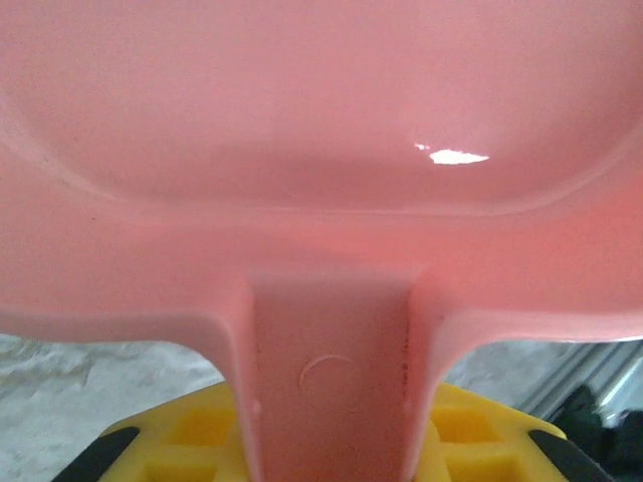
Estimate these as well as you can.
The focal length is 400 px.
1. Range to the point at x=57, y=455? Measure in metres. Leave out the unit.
0.274
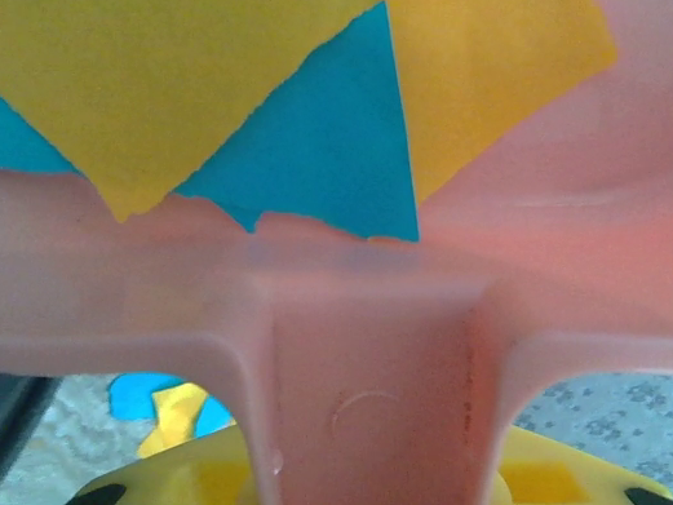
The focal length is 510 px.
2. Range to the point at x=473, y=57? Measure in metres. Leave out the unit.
0.068
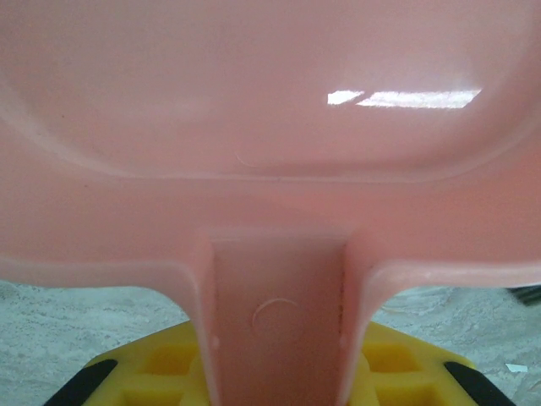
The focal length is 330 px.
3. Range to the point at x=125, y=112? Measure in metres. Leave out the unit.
0.074
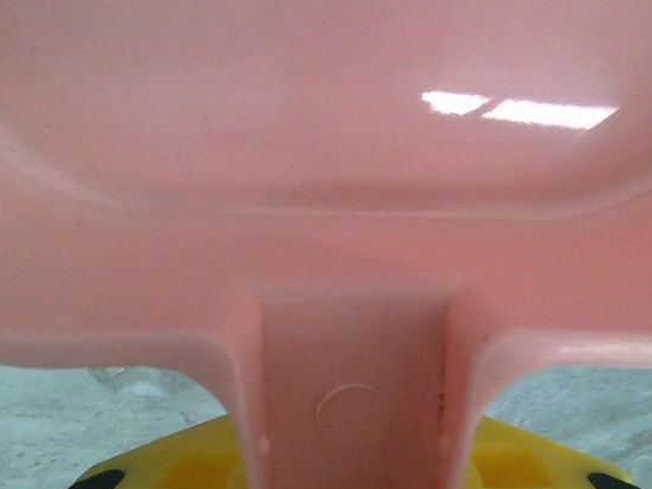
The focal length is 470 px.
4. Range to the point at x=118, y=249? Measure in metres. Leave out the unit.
0.064
